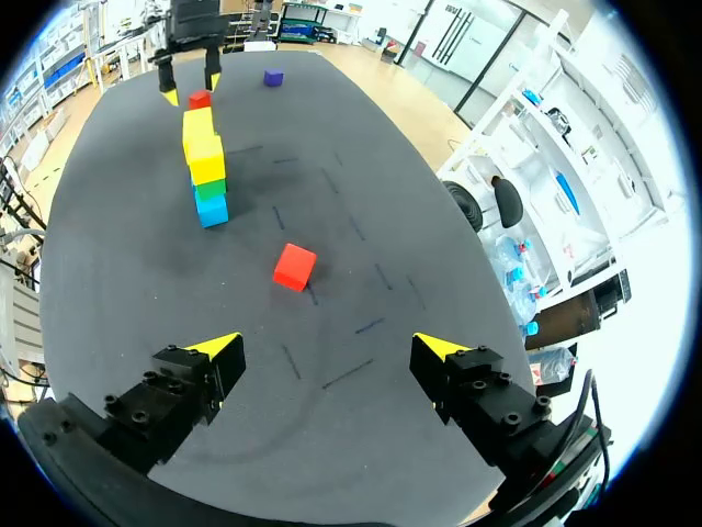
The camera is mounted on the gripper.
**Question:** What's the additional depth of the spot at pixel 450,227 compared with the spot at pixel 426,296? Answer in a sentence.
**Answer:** The distance from the camera to the spot at pixel 450,227 minus the distance to the spot at pixel 426,296 comes out to 6.5cm.

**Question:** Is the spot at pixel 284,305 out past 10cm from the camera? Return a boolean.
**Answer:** True

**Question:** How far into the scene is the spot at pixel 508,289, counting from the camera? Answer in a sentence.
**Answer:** The spot at pixel 508,289 sits 83.7cm from the camera.

